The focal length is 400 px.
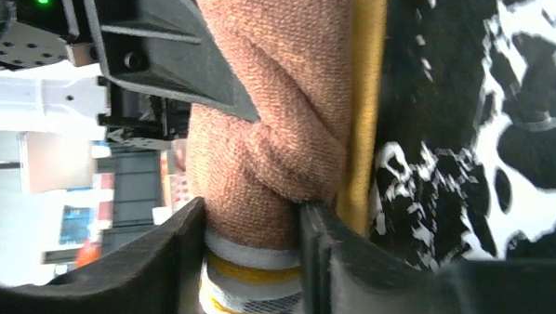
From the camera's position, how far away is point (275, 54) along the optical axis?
0.366 ft

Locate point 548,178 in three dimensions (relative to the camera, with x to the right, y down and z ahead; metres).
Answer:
(0.054, 0.004, 0.080)

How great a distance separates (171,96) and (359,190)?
0.082 metres

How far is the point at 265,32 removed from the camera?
108 millimetres

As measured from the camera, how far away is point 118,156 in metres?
2.778

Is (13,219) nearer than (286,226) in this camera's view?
No

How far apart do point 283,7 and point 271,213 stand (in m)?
0.062

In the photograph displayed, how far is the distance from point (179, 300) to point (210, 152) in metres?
0.058

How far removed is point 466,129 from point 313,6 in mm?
50

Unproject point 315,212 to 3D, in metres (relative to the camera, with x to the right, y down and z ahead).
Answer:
(0.011, 0.016, 0.120)

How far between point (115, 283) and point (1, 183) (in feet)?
13.386

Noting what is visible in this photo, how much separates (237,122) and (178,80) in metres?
0.044

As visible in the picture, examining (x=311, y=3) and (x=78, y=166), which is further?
(x=78, y=166)

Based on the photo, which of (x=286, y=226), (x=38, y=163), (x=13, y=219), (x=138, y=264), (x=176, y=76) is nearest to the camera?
(x=138, y=264)

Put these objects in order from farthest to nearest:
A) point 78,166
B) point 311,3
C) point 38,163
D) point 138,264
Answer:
point 78,166, point 38,163, point 311,3, point 138,264

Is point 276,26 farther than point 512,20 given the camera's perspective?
Yes

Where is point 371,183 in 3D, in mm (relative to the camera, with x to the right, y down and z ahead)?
(35, 10, 152)

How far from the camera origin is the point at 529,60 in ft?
0.272

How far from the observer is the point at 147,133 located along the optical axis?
0.470m

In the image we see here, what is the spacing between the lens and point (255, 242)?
0.132m

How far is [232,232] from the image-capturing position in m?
0.132

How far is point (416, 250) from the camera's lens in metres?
0.126

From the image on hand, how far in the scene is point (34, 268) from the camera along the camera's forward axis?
10.032 feet
